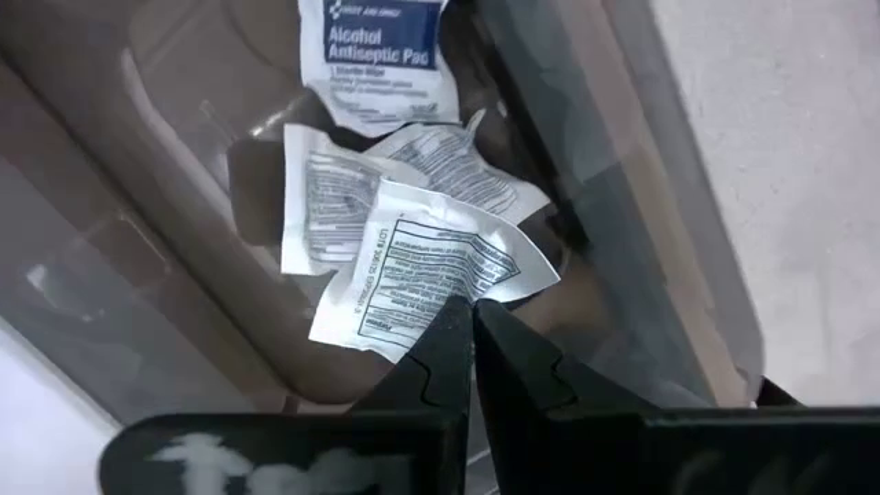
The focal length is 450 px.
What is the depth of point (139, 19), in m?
0.13
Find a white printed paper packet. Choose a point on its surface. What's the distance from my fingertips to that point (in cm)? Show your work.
Where the fingertips would meet: at (478, 323), depth ≈ 10.9 cm
White printed paper packet: at (374, 69), depth ≈ 13.4 cm
Forward = object depth - fingertip depth = 13.4 - 10.9 = 2.5 cm
Right of the fingertips ≈ -2.9 cm
Down from the fingertips ≈ -7.2 cm
Distance = sqrt(forward^2 + right^2 + down^2) = sqrt(2.5^2 + (-2.9)^2 + (-7.2)^2) = 8.2 cm
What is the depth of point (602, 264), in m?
0.17
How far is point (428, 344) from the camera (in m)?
0.08
